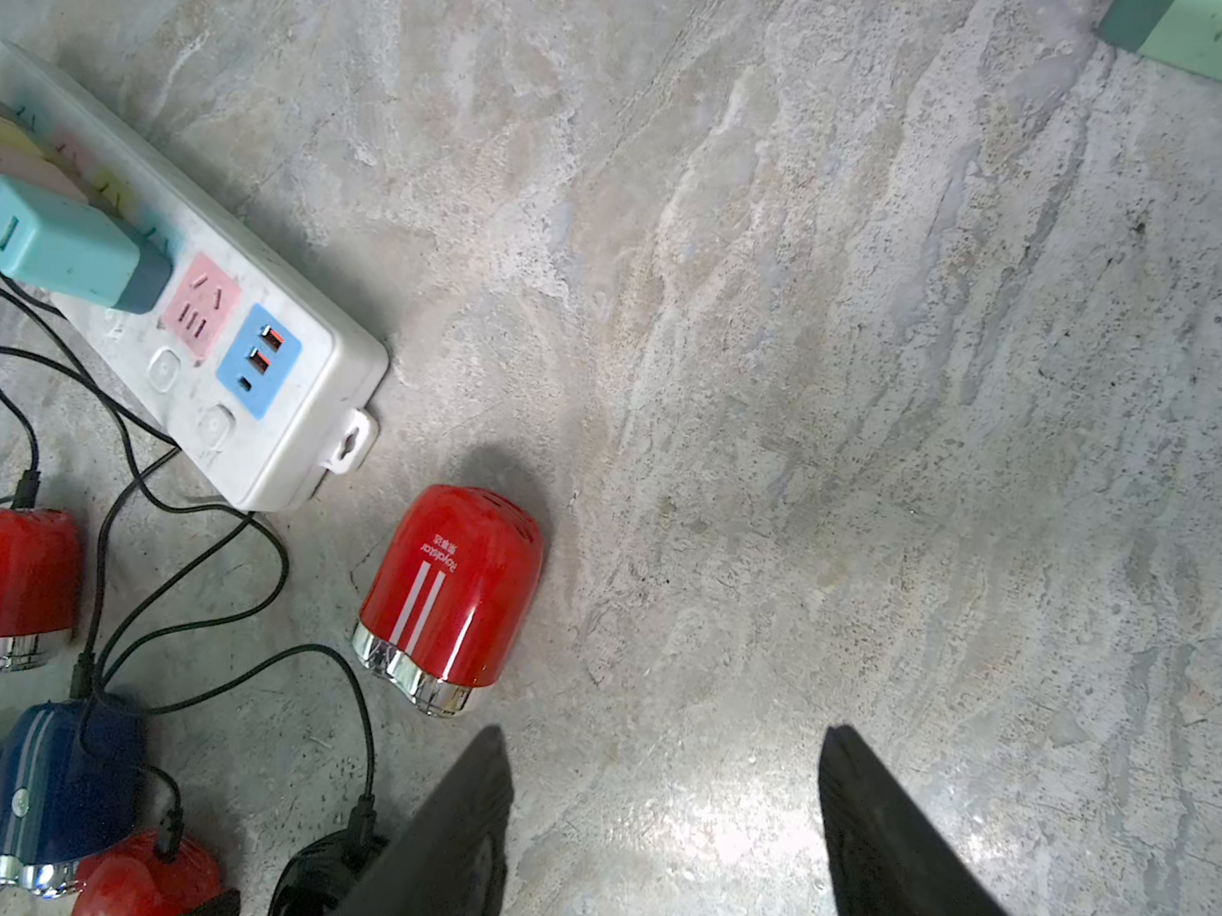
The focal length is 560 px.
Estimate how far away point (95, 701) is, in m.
0.251
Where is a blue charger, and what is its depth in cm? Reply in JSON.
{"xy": [51, 240], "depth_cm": 20.6}
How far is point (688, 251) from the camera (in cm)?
21.4
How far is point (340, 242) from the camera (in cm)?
26.1
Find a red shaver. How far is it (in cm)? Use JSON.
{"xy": [459, 575], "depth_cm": 18.9}
